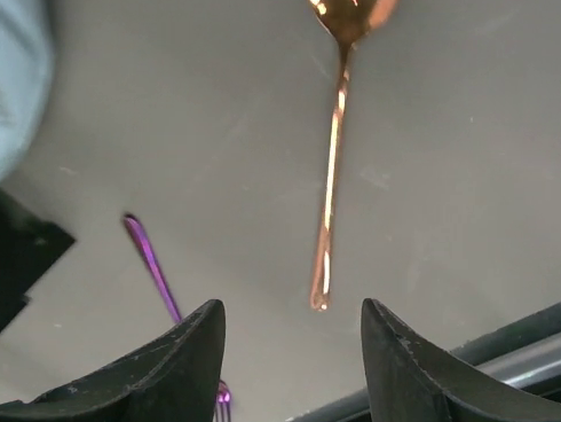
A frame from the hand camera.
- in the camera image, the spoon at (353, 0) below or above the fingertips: above
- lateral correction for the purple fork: left
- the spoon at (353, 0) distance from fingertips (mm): 111
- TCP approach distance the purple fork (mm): 60
